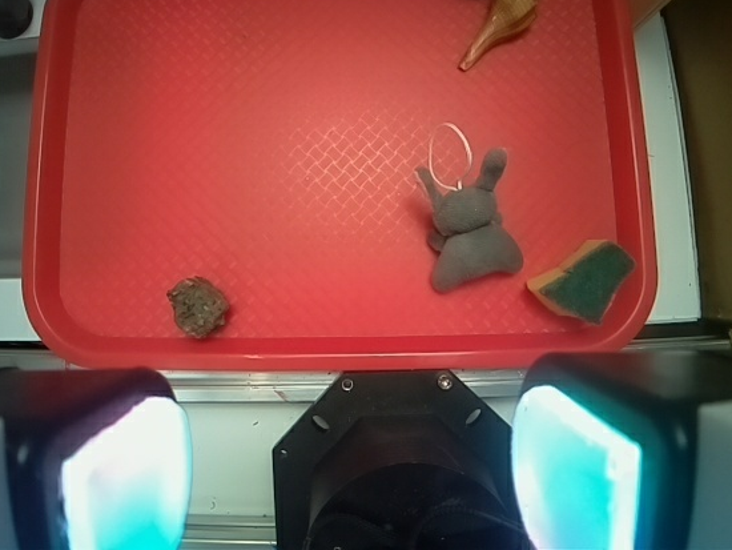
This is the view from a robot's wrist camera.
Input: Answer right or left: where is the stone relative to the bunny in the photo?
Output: left
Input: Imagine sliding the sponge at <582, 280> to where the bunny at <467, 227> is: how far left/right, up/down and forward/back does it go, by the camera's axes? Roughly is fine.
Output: 7cm to the left, 3cm up and 1cm back
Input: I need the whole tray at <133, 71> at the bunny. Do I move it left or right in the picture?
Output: right
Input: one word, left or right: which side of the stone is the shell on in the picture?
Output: right
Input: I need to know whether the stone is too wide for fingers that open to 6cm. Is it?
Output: no
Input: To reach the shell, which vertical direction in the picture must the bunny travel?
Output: up
